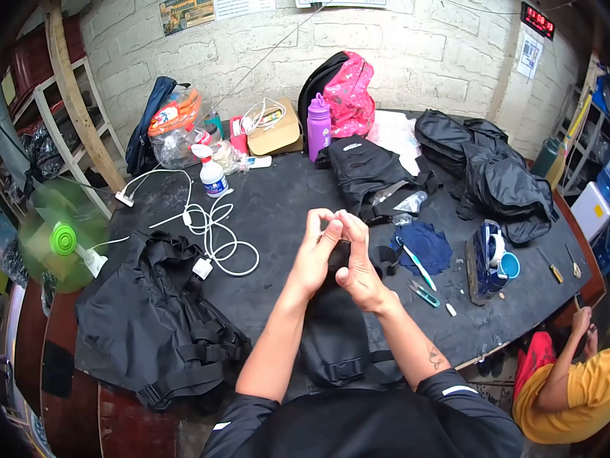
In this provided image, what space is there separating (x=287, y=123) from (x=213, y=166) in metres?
0.314

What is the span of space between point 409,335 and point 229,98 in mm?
1256

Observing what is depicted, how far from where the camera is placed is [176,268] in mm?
456

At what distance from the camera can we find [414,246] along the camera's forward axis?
1.950ft

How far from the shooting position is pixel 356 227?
0.293 meters

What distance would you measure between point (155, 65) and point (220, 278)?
1148 millimetres

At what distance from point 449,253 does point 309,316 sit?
0.450 metres

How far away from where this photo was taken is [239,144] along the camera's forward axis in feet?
2.695

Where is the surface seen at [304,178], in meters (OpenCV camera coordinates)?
(-0.003, -0.171, 0.781)

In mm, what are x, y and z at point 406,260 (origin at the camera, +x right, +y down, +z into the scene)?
(262, 82, 564)

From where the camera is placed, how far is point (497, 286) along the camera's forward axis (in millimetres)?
414

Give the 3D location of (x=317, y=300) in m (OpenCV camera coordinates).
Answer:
(0.022, 0.129, 0.415)

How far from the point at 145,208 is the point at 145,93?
30.17 inches

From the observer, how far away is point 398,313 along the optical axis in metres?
0.312

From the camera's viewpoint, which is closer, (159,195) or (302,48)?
(159,195)

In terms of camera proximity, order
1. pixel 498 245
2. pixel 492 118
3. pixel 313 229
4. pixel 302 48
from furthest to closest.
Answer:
pixel 492 118
pixel 302 48
pixel 498 245
pixel 313 229

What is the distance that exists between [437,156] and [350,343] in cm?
76.9

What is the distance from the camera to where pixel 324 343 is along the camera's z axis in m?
0.360

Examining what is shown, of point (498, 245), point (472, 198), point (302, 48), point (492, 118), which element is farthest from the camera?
point (492, 118)

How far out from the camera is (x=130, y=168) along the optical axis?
805 mm

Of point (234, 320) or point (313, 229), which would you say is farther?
point (234, 320)

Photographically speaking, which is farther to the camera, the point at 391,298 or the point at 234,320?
the point at 234,320

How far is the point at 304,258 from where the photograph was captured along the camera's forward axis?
0.927 feet
